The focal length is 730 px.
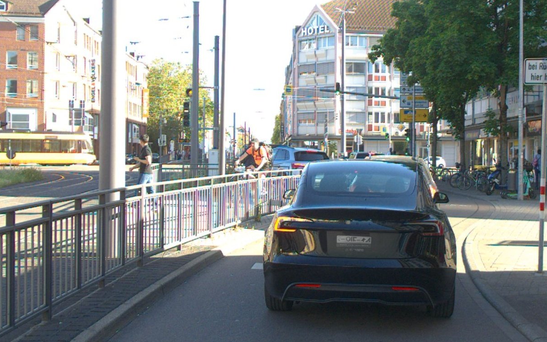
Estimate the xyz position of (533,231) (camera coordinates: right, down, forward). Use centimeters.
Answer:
(516, 115, 1435)

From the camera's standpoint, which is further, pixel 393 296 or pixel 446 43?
pixel 446 43

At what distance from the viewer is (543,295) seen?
789cm

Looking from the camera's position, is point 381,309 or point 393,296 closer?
point 393,296

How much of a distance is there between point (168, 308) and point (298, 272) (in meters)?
1.57

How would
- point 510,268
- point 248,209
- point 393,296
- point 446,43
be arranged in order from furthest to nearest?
point 446,43, point 248,209, point 510,268, point 393,296

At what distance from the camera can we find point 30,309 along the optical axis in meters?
5.81

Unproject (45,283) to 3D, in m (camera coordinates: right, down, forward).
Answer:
(-1.86, 0.87, 6.12)

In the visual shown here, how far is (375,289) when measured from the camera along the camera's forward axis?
626 centimetres

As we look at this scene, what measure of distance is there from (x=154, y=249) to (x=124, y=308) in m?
3.85

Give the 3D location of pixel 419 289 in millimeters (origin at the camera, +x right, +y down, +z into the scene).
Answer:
(1262, 975, 6315)

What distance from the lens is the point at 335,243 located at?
6056mm

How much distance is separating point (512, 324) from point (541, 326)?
304mm

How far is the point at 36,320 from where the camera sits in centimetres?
586

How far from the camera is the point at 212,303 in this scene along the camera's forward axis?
765cm

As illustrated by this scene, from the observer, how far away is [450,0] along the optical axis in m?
28.6

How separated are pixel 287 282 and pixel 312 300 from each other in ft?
1.03

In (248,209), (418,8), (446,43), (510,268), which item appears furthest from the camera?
(418,8)

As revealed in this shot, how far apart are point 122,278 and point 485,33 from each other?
23.1 metres

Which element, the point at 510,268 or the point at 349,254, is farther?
the point at 510,268

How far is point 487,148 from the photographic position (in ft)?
153

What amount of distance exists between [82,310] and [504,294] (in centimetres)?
448

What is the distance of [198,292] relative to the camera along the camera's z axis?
26.7 feet
